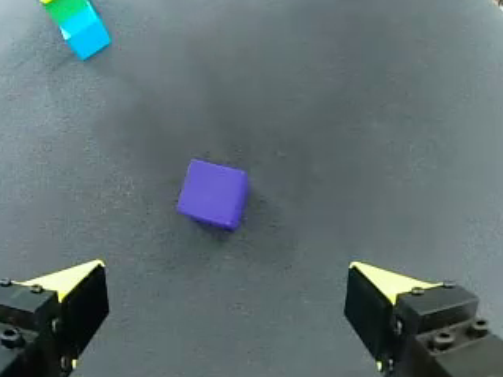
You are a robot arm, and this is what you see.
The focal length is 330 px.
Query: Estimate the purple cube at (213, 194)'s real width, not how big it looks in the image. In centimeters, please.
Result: Looks like 3.5 cm.
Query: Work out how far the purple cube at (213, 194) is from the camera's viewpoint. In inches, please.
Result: Roughly 6.8 in.
